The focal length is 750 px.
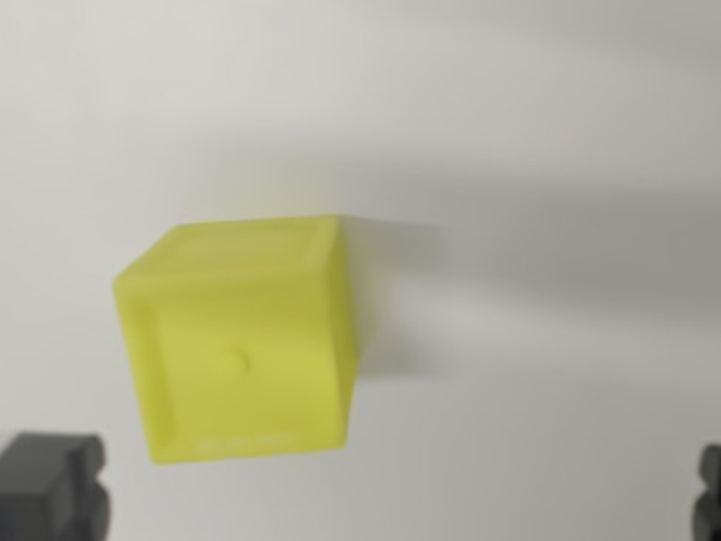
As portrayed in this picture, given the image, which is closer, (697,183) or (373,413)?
(697,183)

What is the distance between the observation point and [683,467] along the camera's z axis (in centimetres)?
26.3

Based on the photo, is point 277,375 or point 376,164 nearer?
point 277,375

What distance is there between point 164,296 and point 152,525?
0.118m

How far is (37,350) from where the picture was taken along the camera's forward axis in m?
0.262

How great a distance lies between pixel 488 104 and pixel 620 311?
0.082m

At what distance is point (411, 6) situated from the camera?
0.730 ft

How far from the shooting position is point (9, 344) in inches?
10.30

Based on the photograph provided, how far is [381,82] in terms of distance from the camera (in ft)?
0.753

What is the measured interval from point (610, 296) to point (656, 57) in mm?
77

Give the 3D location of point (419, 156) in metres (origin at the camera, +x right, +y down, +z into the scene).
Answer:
(0.019, -0.036, 0.235)

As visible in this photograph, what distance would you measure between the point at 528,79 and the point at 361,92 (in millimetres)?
51

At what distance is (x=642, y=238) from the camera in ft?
0.785

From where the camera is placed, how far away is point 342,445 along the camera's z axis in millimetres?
211

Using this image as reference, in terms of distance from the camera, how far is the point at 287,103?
0.233m

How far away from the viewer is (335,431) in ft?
0.685

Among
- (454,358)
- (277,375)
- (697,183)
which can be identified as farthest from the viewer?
(454,358)

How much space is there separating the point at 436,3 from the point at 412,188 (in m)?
0.056

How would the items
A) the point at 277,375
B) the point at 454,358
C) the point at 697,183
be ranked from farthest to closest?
the point at 454,358
the point at 697,183
the point at 277,375

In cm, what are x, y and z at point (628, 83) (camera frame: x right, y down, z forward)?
(8.2, -5.7, 22.5)

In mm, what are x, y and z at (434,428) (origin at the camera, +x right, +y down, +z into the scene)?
(26, 56, 264)

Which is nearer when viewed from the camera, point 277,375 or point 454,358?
point 277,375
